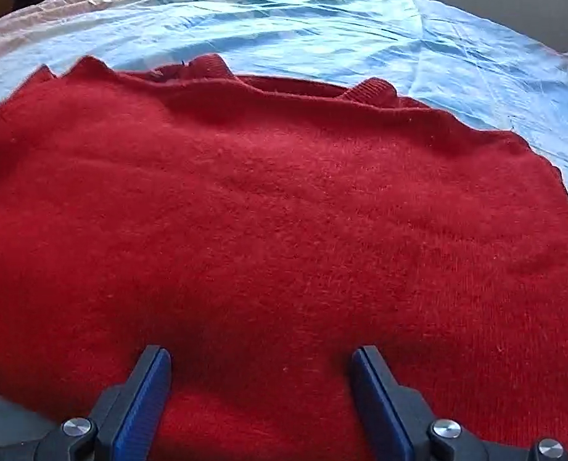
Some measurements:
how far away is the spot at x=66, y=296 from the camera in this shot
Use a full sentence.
The spot at x=66, y=296 lies at roughly 11.9 centimeters from the camera.
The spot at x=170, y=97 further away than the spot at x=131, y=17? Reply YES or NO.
NO
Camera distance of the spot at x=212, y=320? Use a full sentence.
Relative to the camera, the spot at x=212, y=320 sits at a depth of 12.2 centimeters.
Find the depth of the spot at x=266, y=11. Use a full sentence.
Measured from the camera, the spot at x=266, y=11 is 49.6 centimeters away.
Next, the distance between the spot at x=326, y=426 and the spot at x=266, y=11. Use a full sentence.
The segment joining the spot at x=326, y=426 and the spot at x=266, y=11 has a length of 55.1 centimeters.
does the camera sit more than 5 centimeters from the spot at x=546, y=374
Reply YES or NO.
YES
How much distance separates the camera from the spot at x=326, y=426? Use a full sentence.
The scene depth at the spot at x=326, y=426 is 10.1 centimeters.
